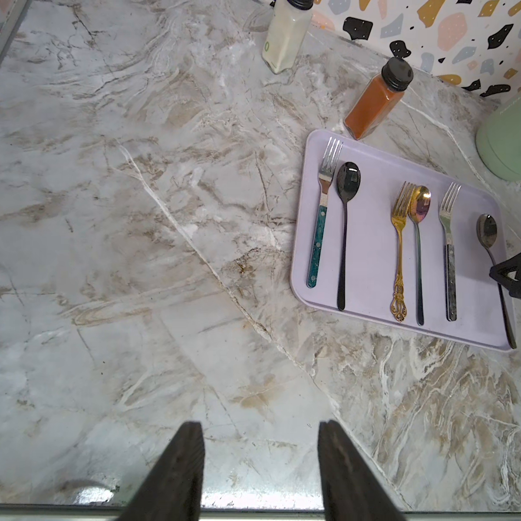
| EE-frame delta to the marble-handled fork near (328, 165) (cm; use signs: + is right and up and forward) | 9.8, 2.1, 40.0 |
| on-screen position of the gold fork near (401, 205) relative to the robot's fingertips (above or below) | above |
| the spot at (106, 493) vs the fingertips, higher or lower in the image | lower |
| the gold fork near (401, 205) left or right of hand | right |
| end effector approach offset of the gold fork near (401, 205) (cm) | 38.8 |
